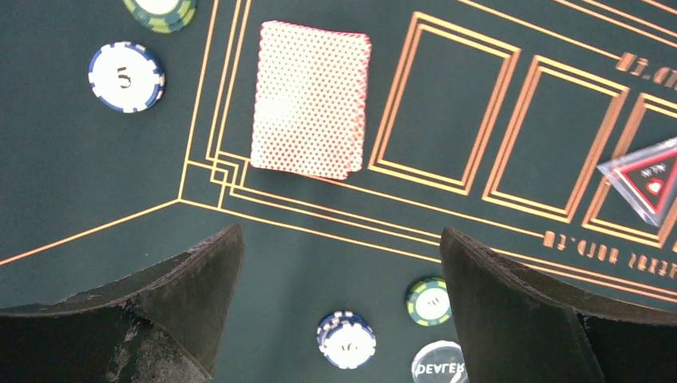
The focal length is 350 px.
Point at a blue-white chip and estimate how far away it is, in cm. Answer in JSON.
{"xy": [125, 68], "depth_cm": 20.6}
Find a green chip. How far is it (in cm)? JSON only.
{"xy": [429, 307], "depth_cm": 27.0}
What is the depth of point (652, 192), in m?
0.264
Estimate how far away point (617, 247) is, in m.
0.284
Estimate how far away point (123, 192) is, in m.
0.233
